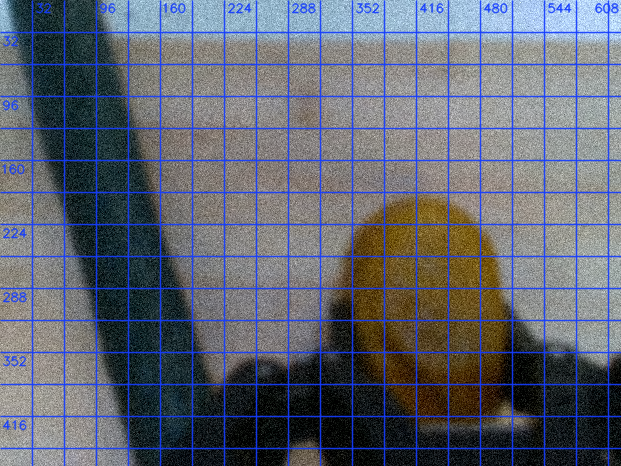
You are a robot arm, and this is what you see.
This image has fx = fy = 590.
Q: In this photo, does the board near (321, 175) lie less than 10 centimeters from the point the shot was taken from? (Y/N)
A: N.
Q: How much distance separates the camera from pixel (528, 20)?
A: Approximately 28.9 centimeters.
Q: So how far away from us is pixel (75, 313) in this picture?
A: Approximately 26.9 centimeters.
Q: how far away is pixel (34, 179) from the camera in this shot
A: Approximately 29.0 centimeters.
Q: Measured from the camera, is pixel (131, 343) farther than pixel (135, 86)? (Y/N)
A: N.
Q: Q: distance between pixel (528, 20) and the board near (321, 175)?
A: Approximately 12.8 centimeters.
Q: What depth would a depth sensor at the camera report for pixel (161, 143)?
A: Approximately 29.0 centimeters.
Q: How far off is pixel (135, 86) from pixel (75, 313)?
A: Approximately 11.7 centimeters.
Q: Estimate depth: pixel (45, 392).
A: Approximately 26.0 centimeters.
